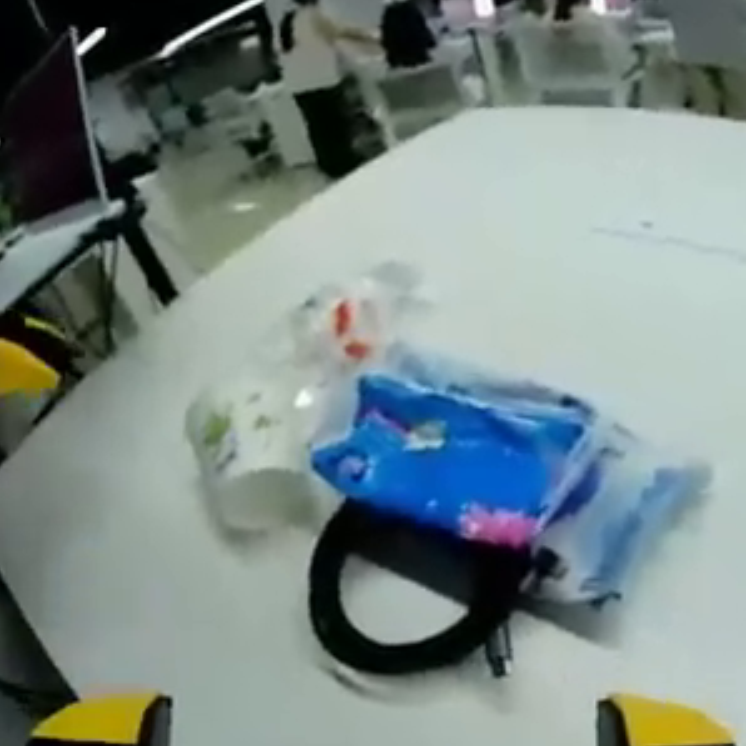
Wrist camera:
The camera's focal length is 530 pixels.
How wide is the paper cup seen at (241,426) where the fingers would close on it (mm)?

66

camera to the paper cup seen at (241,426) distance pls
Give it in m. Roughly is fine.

0.30

